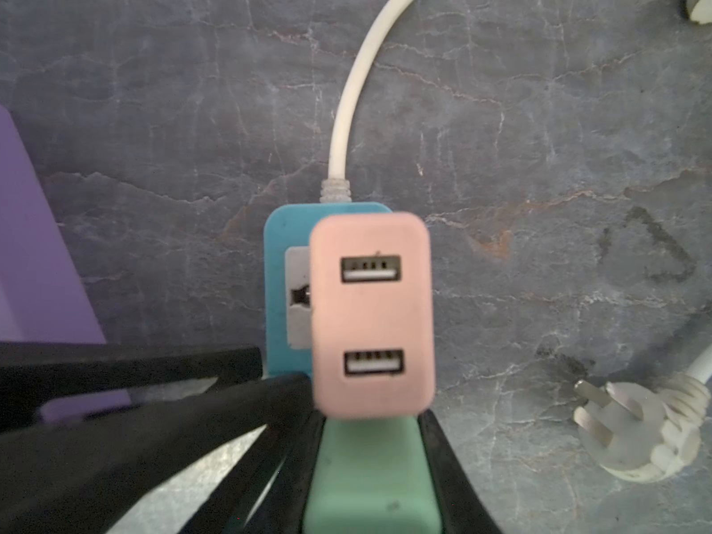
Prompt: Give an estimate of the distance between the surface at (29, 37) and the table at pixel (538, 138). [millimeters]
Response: 237 millimeters

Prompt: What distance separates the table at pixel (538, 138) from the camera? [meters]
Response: That's 0.138 meters.

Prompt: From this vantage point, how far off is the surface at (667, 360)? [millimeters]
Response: Roughly 138 millimeters from the viewpoint.

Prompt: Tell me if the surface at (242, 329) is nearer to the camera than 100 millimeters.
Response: no

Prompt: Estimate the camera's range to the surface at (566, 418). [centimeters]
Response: Roughly 13.8 centimeters from the viewpoint.

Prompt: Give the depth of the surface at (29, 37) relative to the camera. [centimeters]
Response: About 13.8 centimeters.

